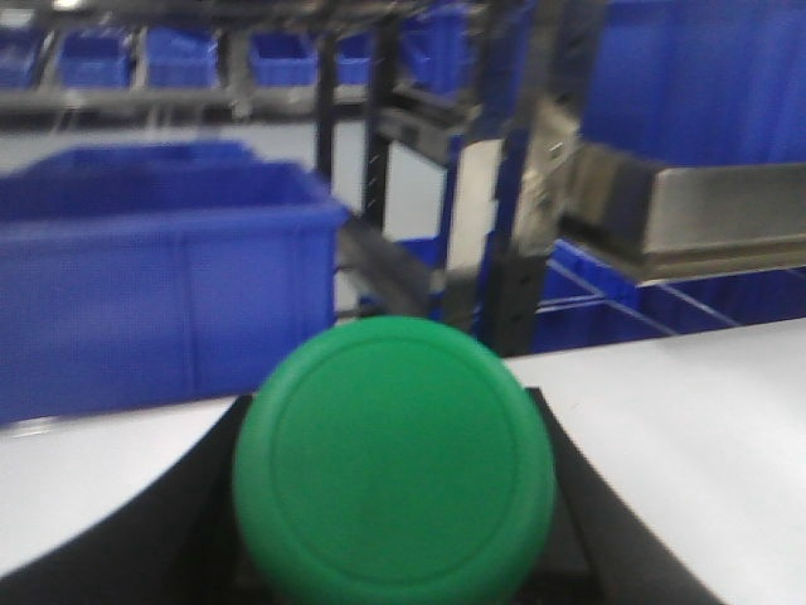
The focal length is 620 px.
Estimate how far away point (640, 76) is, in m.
0.63
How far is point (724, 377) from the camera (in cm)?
57.3
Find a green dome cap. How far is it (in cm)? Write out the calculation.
Location: (394, 464)
Endpoints: (234, 460), (553, 460)
Apparent size = 553 − 234 = 319 px
True size ≈ 4.0 cm
Distance = focal length × true size / apparent size = 620 × 4.0 / 319 = 7.8 cm
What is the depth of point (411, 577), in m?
0.07
